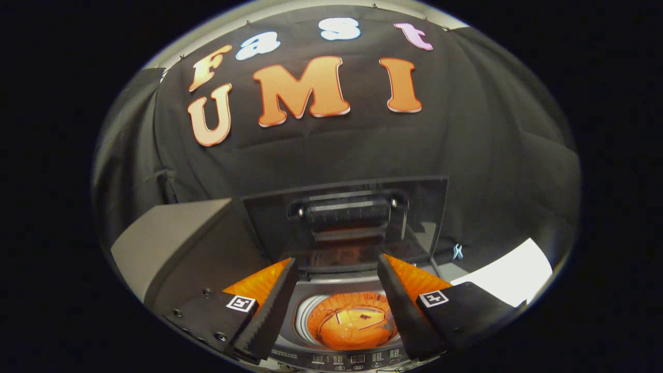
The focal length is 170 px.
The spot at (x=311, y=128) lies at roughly 62.4 centimeters from the camera.
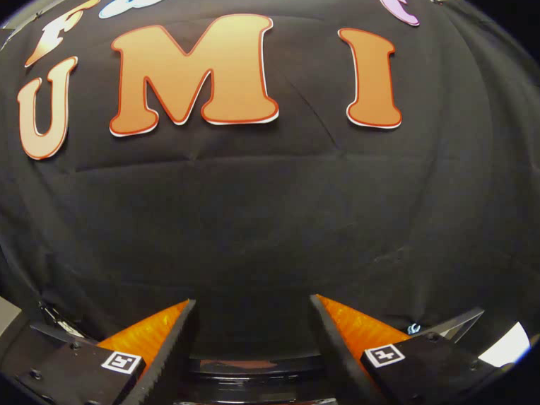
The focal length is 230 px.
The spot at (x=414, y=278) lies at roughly 67.2 centimeters from the camera.
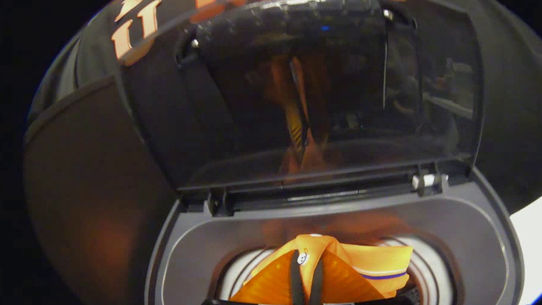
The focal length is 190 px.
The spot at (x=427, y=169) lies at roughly 15.4 centimeters from the camera.
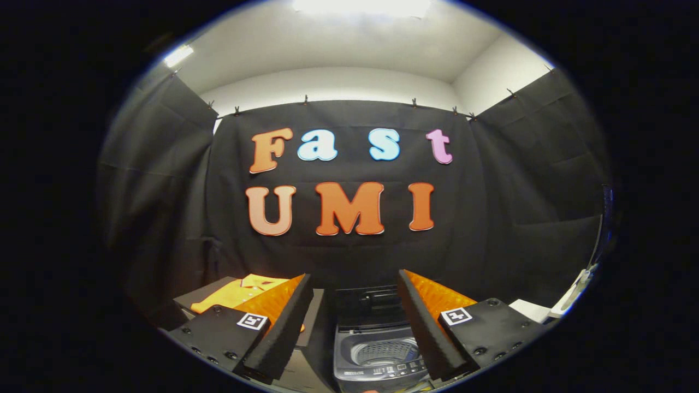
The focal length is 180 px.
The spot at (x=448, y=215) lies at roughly 100.6 centimeters from the camera.
